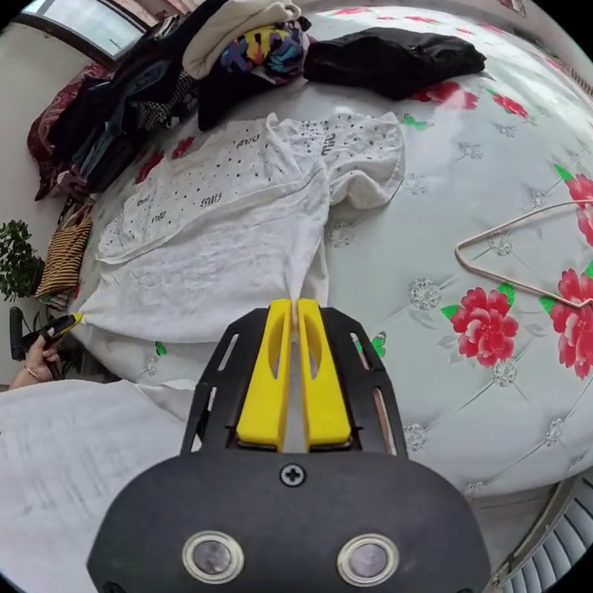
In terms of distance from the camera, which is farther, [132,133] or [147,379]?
[132,133]

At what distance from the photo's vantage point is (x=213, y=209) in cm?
32.7

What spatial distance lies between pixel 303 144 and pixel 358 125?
0.308 feet

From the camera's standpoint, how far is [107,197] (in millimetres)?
651

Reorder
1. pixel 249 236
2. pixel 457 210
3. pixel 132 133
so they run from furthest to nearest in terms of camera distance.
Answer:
pixel 132 133
pixel 249 236
pixel 457 210

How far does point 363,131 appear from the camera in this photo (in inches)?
10.08

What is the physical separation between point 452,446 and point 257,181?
0.43 m

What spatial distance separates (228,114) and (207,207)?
1.027ft

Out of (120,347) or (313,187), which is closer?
(313,187)

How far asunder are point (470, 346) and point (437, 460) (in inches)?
4.93

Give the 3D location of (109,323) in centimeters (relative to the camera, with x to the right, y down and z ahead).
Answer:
(-38.9, 5.3, 35.4)

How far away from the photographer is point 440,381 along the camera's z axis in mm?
188

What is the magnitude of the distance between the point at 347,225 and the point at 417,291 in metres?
0.11

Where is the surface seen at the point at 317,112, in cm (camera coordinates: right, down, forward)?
(4.4, -33.8, 32.4)

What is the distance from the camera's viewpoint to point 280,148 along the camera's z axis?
30.8cm

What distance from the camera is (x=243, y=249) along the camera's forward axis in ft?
0.96

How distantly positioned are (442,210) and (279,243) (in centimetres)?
20.9

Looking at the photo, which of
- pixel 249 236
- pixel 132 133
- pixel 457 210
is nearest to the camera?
pixel 457 210

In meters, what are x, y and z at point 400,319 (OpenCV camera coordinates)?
(0.110, 0.023, 0.217)

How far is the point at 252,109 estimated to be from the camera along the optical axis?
39.7 centimetres

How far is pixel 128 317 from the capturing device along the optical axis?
0.35 metres

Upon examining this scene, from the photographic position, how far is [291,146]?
1.036 feet

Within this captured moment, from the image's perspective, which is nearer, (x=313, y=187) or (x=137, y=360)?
(x=313, y=187)
